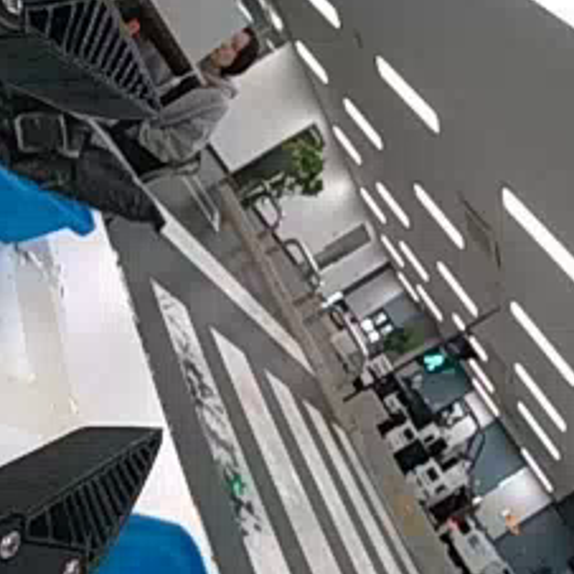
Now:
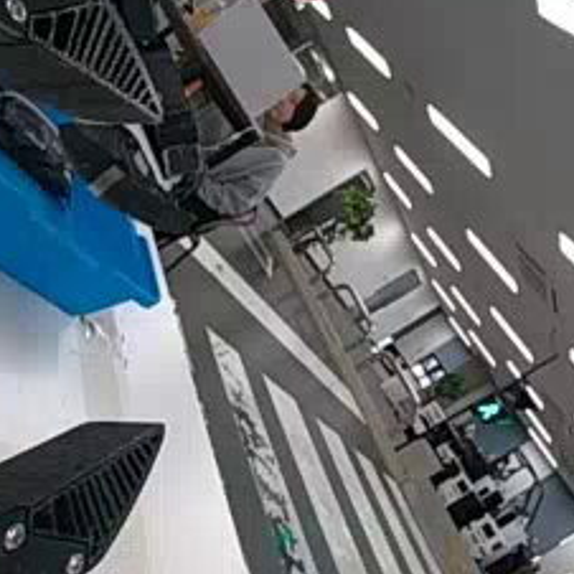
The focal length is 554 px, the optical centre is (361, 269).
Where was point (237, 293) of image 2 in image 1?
[183, 246]
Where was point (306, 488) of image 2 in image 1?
[254, 437]
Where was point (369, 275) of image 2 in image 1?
[318, 231]
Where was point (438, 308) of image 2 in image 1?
[387, 264]
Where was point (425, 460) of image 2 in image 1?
[372, 410]
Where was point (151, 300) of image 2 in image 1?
[86, 229]
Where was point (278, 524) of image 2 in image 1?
[227, 469]
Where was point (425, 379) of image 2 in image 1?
[374, 334]
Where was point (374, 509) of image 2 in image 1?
[322, 455]
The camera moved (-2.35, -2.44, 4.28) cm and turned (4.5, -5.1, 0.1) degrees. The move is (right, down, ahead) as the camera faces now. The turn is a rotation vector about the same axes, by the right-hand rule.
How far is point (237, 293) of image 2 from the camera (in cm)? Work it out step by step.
Match in image 1: (183, 246)
Lens distortion: small
Corrected for the turn = (183, 246) rotated by (-4.5, 5.1, -0.1) degrees = (236, 290)
Shift in y = 290 - 293 = -3 px, too small to triangulate
Estimated depth ~ 475.0 cm
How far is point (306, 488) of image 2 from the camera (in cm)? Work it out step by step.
Match in image 1: (254, 437)
Lens distortion: small
Corrected for the turn = (254, 437) rotated by (-4.5, 5.1, -0.1) degrees = (303, 483)
Shift in y = 483 - 488 = -5 px, too small to triangulate
Estimated depth ~ 337.9 cm
